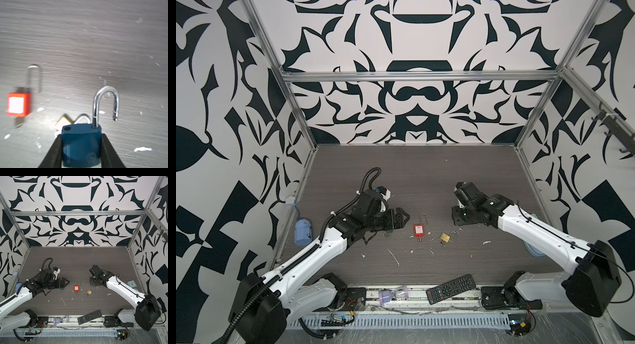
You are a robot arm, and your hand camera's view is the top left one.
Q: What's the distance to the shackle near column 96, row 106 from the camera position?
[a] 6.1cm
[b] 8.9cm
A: [b] 8.9cm
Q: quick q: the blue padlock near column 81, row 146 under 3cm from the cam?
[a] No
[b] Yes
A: [a] No
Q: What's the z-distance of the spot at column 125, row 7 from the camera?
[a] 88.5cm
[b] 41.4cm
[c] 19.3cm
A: [c] 19.3cm
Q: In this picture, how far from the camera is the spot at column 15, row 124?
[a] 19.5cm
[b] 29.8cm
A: [a] 19.5cm
